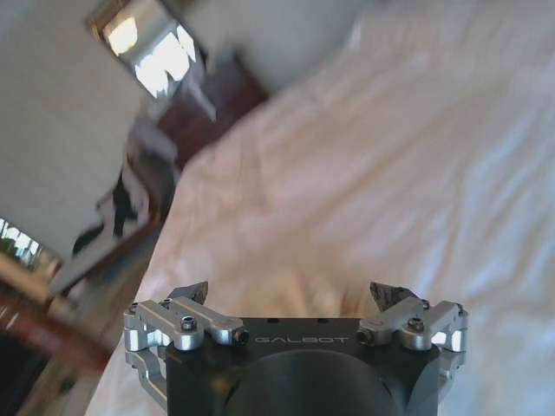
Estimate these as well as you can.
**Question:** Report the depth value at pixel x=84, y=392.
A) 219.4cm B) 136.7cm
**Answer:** A

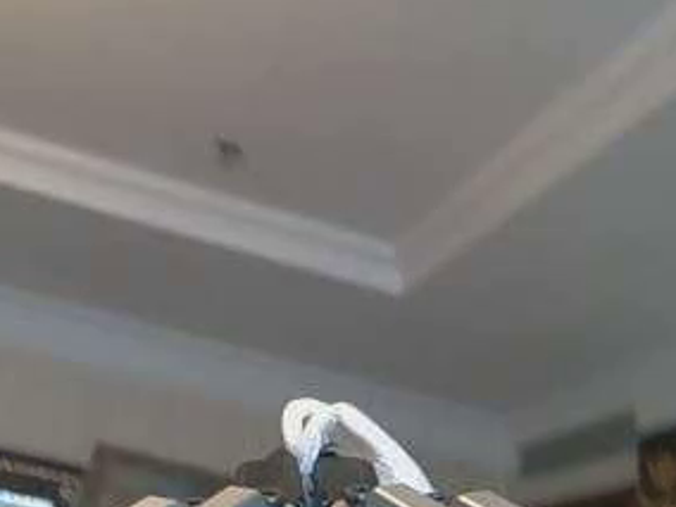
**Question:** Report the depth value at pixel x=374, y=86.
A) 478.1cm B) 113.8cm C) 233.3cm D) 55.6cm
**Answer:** C

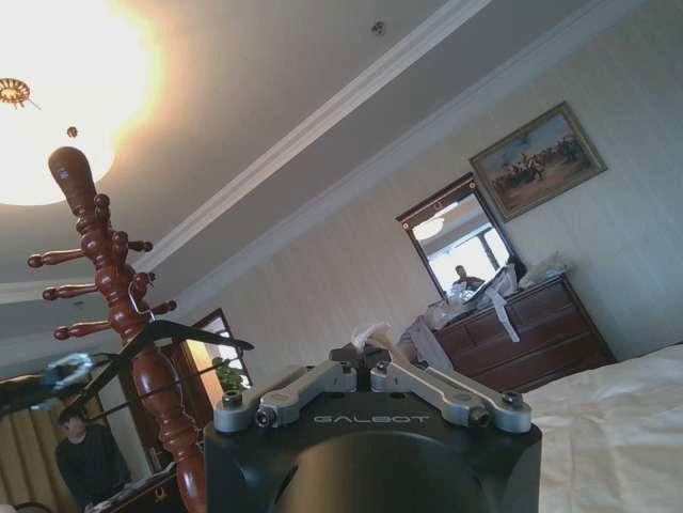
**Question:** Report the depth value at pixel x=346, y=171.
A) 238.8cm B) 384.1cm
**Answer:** B

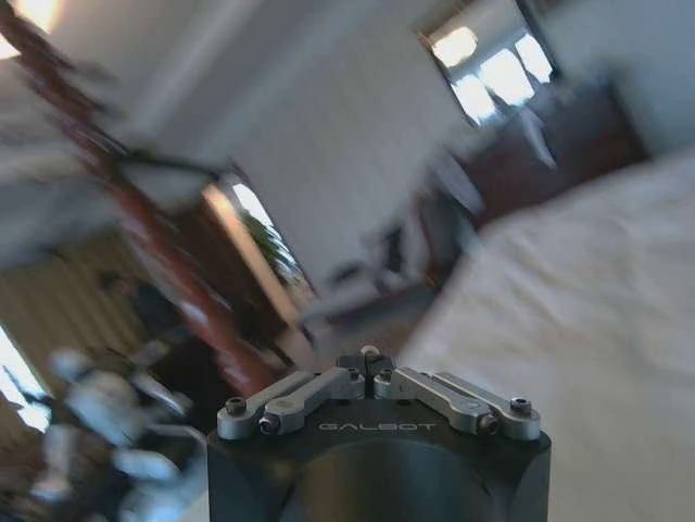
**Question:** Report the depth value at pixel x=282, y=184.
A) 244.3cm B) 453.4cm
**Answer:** B

